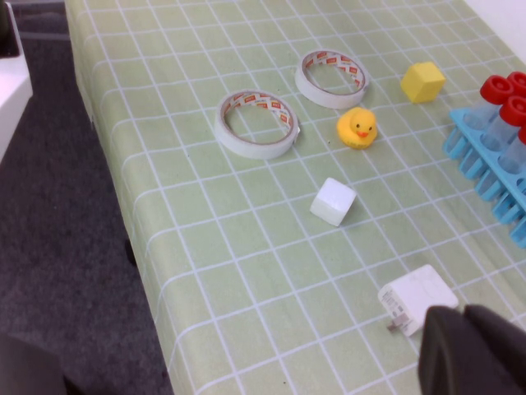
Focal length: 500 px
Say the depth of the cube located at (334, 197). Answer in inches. Depth: 19.6 in.
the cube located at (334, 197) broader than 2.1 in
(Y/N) N
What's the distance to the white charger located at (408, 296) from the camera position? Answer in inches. Depth: 17.7 in.
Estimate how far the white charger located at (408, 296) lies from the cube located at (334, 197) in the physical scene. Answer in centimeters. Roughly 11.7 cm.
